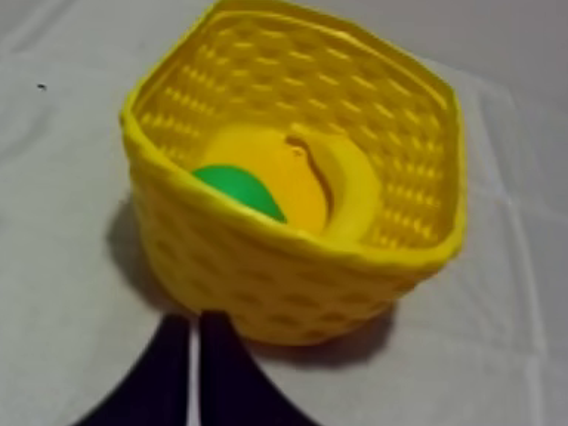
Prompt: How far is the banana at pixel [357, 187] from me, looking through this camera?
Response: 383 millimeters

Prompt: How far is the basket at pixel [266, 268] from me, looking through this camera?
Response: 250 millimeters

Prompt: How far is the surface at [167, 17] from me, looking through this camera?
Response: 534 millimeters

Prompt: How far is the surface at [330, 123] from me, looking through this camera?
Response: 428 millimeters

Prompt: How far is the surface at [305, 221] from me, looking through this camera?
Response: 384 millimeters

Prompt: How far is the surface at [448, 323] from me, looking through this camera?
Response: 364 millimeters

